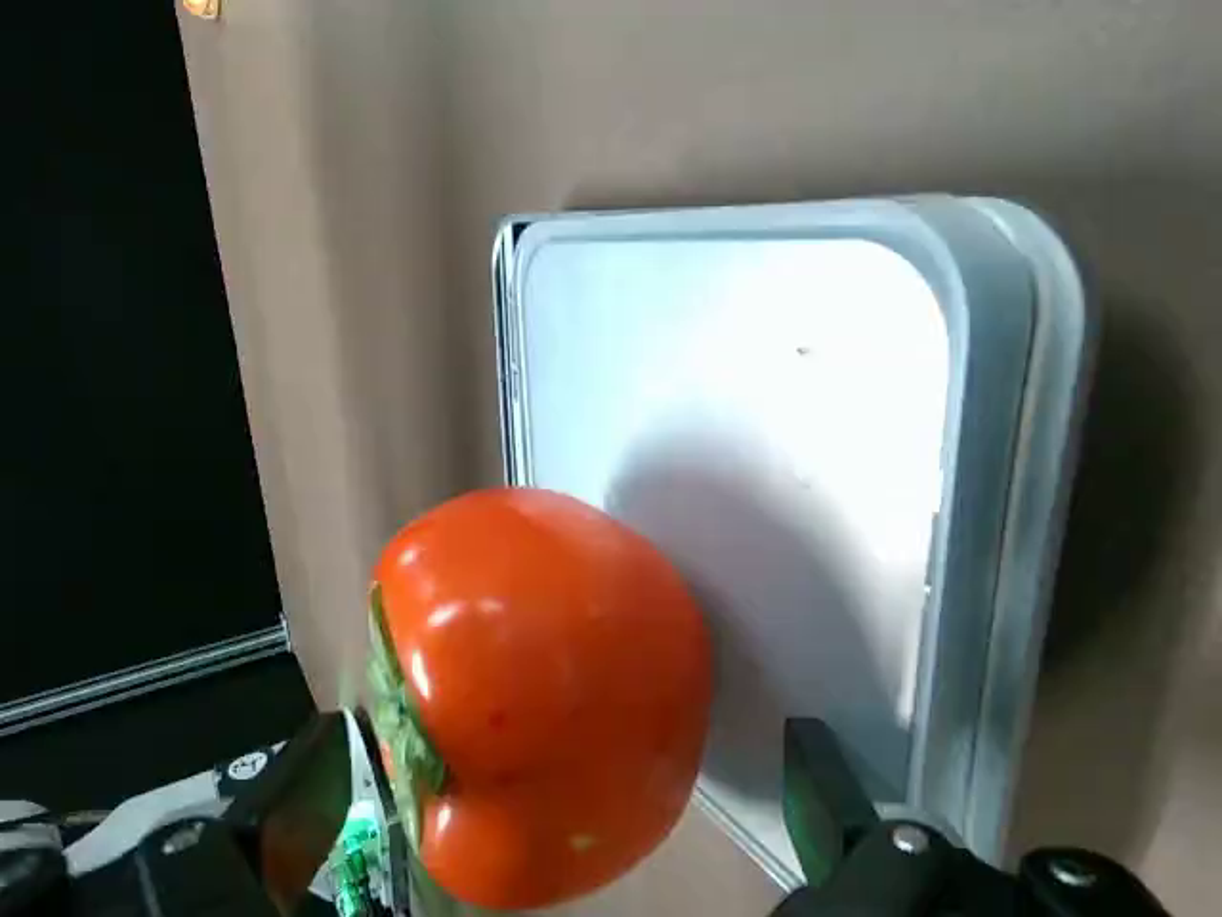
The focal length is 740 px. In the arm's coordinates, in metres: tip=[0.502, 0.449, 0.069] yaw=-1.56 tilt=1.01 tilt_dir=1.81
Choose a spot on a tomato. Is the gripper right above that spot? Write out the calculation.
Tomato: at (541, 690)
Going straight down, the gripper lands at: (572, 720)
Offset right in the image ≈ 0.009 m, ignoring height (the point only appears left of the landing spot because of the viewpoint)
Offset up in the image ≈ 0.018 m
Image right, in the arm's axes = (cos(yaw), sin(yaw)) = (cos(-1.56), sin(-1.56)) = (0.011, -1.000)
Image up, in the arm's axes = (-sin(yaw), cos(yaw)) = (1.000, 0.011)
Move = offset right · image right + offset up · image up = 0.009 · (0.011, -1.000) + 0.018 · (1.000, 0.011) = (0.018, -0.009) m
Target = tip + move = (0.502, 0.449) + (0.018, -0.009) = (0.520, 0.440) m
Length of the move = √(0.018² + (-0.009)²) = 0.02012 m
Lined up (within 0.02 m)? 0.02012 ≥ 0.02, so no
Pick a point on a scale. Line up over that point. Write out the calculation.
Scale: at (766, 384)
Going straight down, the gripper lands at: (572, 720)
Offset right in the image ≈ 0.014 m
Offset up in the image ≈ 0.070 m
Image right, in the arm's axes = (cos(yaw), sin(yaw)) = (cos(-1.56), sin(-1.56)) = (0.011, -1.000)
Image up, in the arm's axes = (-sin(yaw), cos(yaw)) = (1.000, 0.011)
Move = offset right · image right + offset up · image up = 0.014 · (0.011, -1.000) + 0.070 · (1.000, 0.011) = (0.070, -0.013) m
Target = tip + move = (0.502, 0.449) + (0.070, -0.013) = (0.572, 0.436) m
Length of the move = √(0.070² + (-0.013)²) = 0.071 m
Lined up to begin with (within 0.02 m)? 0.071 ≥ 0.02, so no
